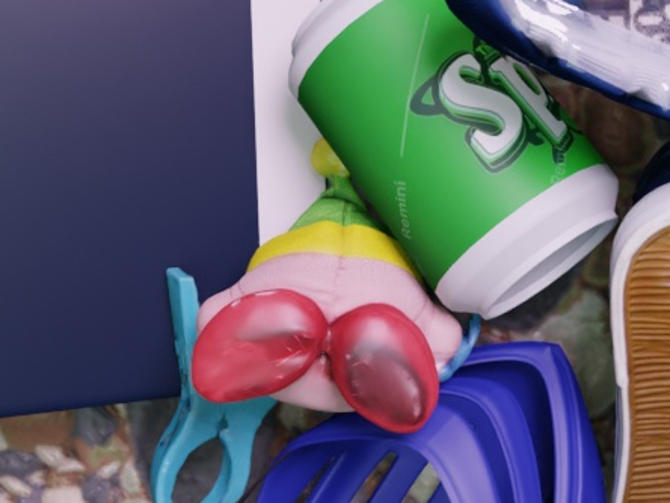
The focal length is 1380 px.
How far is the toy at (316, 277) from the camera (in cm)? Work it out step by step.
Edges: (352, 183), (201, 396)
True size ≈ 11.0 cm
Size in pixels = √((352 − 201)² + (396 − 183)²) = 261 px
Distance from the camera = focal length × true size ÷ size in pixels = 1380 × 11.0 ÷ 261 = 58.2 cm
